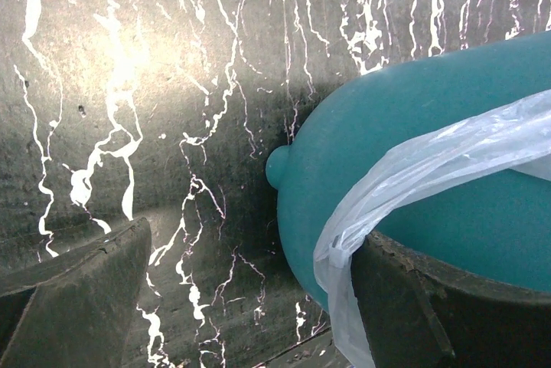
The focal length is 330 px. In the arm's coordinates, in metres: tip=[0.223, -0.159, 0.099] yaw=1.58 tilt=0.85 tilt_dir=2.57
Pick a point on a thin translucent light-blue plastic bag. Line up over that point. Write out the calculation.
Thin translucent light-blue plastic bag: pixel (522, 137)
Going straight down, the gripper lands at: (177, 191)
Error right in the image ≈ 0.056 m
Error up in the image ≈ 0.042 m
Image right, in the arm's axes = (cos(yaw), sin(yaw)) = (cos(1.58), sin(1.58)) = (-0.009, 1.000)
Image up, in the arm's axes = (-sin(yaw), cos(yaw)) = (-1.000, -0.009)
Move = error right × image right + error up × image up = 0.056 × (-0.009, 1.000) + 0.042 × (-1.000, -0.009) = (-0.043, 0.056) m
Goal = tip + move = (0.223, -0.159) + (-0.043, 0.056) = (0.180, -0.103) m
Length of the move = √((-0.043)² + 0.056²) = 0.071 m
Lined up already (within 0.02 m)? 0.071 ≥ 0.02, so no
